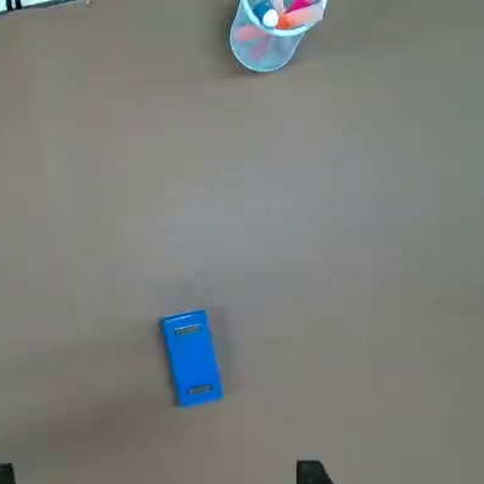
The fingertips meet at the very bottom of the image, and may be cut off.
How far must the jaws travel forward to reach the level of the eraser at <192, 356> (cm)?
Depth-wise, along the approach, the eraser at <192, 356> lies in front of the fingers by 39.6 cm.

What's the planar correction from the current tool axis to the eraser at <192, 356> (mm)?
To line the gripper up with the eraser at <192, 356> in its own frame, it should move 14 mm right and 60 mm down.

